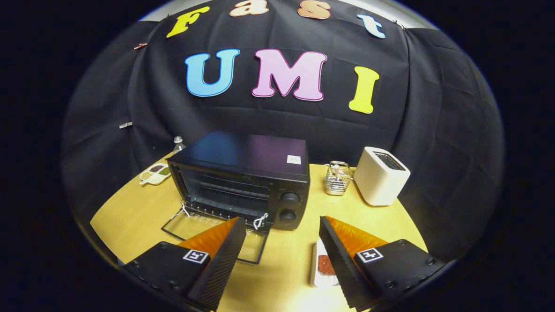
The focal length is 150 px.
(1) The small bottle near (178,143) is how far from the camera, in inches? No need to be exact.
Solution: The depth is 18 inches.
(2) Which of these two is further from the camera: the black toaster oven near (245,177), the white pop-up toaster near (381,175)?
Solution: The white pop-up toaster is the farther one.
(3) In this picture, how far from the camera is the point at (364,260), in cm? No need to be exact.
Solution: About 5 centimetres.
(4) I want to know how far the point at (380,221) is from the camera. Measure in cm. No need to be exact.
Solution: It's 36 centimetres away.
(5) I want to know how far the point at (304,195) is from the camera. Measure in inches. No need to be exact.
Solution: It's about 11 inches away.
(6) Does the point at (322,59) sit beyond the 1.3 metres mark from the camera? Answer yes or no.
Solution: no
